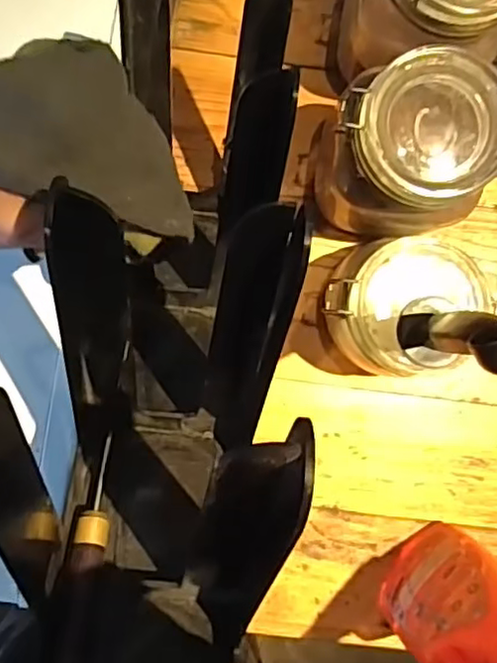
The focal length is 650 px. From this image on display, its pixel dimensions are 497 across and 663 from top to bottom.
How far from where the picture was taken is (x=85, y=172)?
11.34 inches

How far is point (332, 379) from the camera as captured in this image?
53.9 cm

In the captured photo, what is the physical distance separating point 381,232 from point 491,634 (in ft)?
0.950

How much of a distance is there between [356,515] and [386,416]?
8.5 centimetres

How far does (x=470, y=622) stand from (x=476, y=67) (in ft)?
1.140

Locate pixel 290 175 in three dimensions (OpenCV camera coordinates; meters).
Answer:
(0.035, -0.130, 0.535)

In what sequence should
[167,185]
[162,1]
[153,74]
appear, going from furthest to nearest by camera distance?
1. [153,74]
2. [162,1]
3. [167,185]

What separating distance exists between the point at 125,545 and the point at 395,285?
0.237 meters

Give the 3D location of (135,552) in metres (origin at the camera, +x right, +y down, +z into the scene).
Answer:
(-0.064, 0.124, 0.367)

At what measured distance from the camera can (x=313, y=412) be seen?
53.5cm

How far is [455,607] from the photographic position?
0.450 metres

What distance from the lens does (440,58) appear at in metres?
0.387

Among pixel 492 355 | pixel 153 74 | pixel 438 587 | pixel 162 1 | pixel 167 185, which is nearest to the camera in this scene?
pixel 492 355

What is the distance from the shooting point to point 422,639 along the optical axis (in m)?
0.463

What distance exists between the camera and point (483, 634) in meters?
0.413

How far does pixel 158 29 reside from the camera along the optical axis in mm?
388

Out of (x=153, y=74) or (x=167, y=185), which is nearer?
(x=167, y=185)

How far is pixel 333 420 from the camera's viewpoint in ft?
1.767

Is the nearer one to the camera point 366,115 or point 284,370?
point 366,115

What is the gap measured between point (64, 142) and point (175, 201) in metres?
0.070

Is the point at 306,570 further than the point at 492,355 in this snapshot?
Yes

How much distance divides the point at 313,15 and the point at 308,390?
0.312 m

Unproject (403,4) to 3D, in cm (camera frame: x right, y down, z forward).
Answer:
(9.8, -20.8, 40.3)
